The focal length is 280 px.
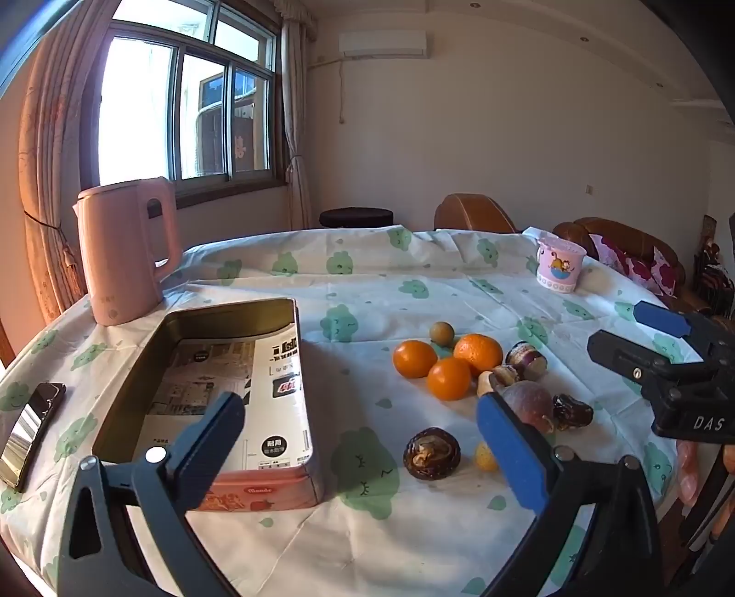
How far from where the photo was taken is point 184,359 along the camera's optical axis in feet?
0.83

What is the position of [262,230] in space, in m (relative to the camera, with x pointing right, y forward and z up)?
(-0.728, 1.961, 0.627)

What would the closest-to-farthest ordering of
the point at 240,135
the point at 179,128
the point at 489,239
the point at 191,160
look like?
the point at 489,239 < the point at 179,128 < the point at 191,160 < the point at 240,135

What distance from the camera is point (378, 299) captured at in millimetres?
384

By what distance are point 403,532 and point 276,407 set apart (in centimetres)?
13.4

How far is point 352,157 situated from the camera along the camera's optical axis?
228.5 cm

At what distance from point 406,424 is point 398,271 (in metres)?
0.31

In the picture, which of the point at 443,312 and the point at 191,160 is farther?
the point at 191,160

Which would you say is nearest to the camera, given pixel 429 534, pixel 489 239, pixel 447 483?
pixel 429 534

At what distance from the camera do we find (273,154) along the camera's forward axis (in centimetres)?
199.1

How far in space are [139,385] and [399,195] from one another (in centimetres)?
253.6

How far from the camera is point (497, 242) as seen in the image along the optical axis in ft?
1.65

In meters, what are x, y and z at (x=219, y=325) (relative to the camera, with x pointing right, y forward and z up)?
(-0.155, 0.285, -0.013)

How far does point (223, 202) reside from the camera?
1480mm

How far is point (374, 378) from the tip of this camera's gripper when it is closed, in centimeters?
11.3

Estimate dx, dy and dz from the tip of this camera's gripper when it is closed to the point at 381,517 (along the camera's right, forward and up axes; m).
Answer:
(0.013, 0.000, -0.083)

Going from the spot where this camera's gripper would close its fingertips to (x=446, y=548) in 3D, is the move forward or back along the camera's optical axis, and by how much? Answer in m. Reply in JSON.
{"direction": "back", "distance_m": 0.021}

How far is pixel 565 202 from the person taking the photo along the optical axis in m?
2.01

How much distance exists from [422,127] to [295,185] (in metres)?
1.24

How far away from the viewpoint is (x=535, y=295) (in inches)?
15.81

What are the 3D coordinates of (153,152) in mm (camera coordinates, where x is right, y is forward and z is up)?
(-1038, 949, 813)

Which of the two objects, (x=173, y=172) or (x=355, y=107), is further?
(x=355, y=107)

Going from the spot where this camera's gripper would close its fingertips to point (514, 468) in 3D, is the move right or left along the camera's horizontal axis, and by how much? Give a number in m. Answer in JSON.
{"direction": "right", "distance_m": 0.048}

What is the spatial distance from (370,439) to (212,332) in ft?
0.69

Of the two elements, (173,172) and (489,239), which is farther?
(173,172)

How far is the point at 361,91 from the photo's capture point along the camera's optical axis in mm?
1957

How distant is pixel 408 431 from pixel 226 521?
140 mm
